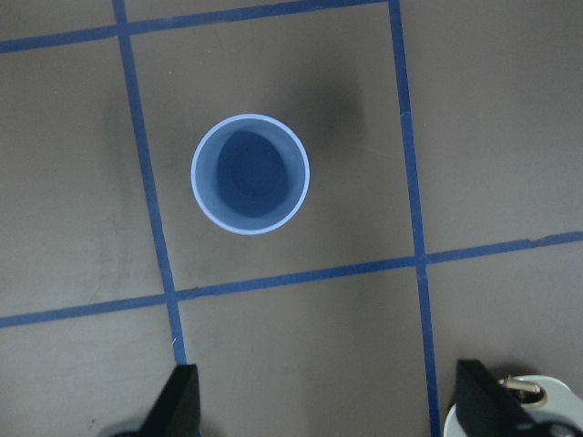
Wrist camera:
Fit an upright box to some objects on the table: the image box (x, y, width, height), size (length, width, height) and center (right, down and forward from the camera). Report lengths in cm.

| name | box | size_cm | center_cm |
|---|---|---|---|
| blue plastic cup | [191, 114, 119, 121] | [7.8, 7.7, 9.9] | [-2.9, -3.6, 33.2] |

